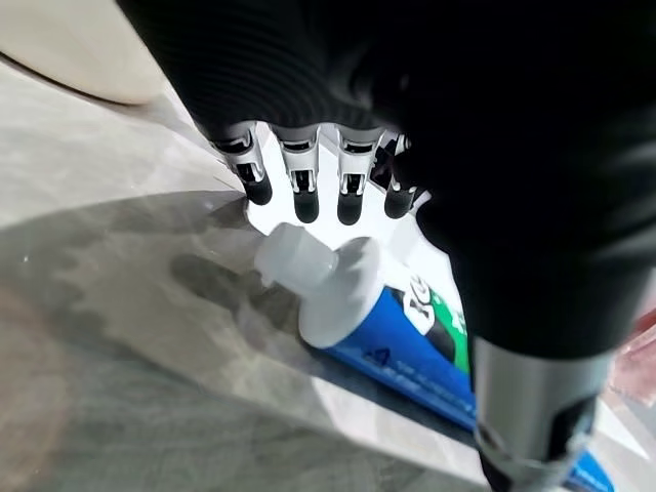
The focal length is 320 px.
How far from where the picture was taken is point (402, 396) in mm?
176

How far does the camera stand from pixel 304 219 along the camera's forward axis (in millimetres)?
190

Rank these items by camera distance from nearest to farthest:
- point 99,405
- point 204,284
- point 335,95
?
point 335,95, point 99,405, point 204,284

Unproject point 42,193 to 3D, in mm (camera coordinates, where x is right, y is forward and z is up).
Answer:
(-106, 116, 27)

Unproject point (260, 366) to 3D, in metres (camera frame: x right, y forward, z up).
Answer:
(-0.031, 0.136, -0.043)

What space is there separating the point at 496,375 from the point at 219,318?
0.354 ft

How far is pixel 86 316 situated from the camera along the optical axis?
0.349 ft

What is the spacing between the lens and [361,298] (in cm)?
13.7

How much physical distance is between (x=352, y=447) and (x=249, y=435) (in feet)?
0.158

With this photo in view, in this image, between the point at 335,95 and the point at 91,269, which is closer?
the point at 335,95

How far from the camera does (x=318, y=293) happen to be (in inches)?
5.77

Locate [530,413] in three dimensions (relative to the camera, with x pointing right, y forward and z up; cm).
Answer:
(4.3, 7.1, -3.3)

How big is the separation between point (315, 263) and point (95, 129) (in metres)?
0.131

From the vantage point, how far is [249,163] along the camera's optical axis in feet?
0.454

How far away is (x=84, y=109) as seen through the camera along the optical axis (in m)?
0.168

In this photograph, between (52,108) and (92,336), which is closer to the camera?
(92,336)

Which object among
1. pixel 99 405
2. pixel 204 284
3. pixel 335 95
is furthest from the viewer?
pixel 204 284

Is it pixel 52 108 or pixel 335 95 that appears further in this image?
pixel 52 108

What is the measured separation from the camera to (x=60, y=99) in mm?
161

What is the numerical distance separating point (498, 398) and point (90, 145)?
0.630ft

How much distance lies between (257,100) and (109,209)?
0.299 feet

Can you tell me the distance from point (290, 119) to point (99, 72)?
16.5cm

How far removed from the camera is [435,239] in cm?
6.8
